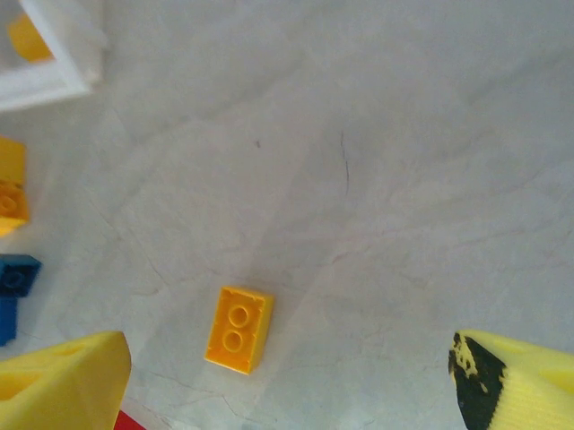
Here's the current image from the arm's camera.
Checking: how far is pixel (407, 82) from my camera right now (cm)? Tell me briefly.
The depth of pixel (407, 82) is 23.7 cm.
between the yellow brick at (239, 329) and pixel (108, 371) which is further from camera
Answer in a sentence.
In this photo, of the yellow brick at (239, 329) and pixel (108, 371), the more distant one is the yellow brick at (239, 329).
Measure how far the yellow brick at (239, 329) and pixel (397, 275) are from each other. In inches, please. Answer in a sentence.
A straight line from the yellow brick at (239, 329) to pixel (397, 275) would be 4.1 in long.
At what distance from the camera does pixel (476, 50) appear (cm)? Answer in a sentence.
From the viewpoint of this photo, pixel (476, 50) is 22.8 cm away.
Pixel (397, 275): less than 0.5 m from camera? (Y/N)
Y.
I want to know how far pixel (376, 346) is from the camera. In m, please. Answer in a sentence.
Seen from the camera, pixel (376, 346) lies at a depth of 0.219 m.
